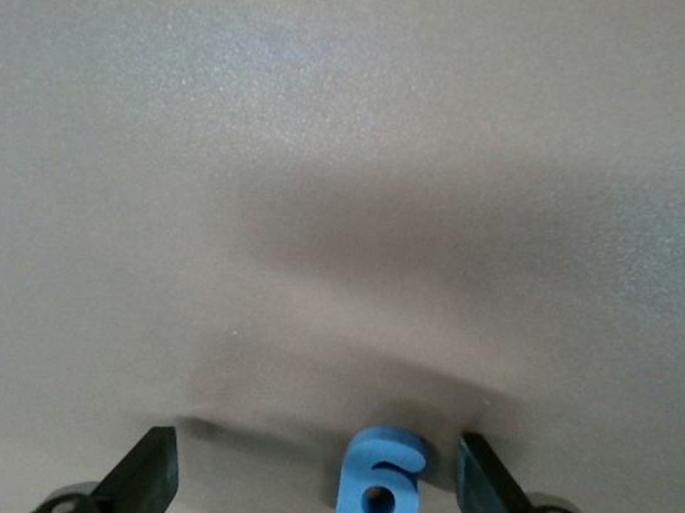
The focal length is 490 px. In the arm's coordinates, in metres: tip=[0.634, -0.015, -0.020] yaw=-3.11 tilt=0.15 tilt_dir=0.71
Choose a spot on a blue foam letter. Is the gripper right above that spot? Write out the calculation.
Blue foam letter: pixel (386, 456)
Where the gripper would land: (319, 454)
Offset right in the picture ≈ 0.023 m
Offset up in the picture ≈ 0.014 m
Picture right, in the arm's axes = (cos(yaw), sin(yaw)) = (cos(-3.11), sin(-3.11)) = (-1.000, -0.032)
Picture up, in the arm's axes = (-sin(yaw), cos(yaw)) = (0.032, -1.000)
Move = offset right * picture right + offset up * picture up = 0.023 * (-1.000, -0.032) + 0.014 * (0.032, -1.000) = (-0.023, -0.015) m
New position = tip + move = (0.634, -0.015) + (-0.023, -0.015) = (0.611, -0.030) m
Distance to move = sqrt((-0.023)^2 + (-0.015)^2) = 0.027 m
Lined up (within 0.02 m)? 0.027 >= 0.02, so no
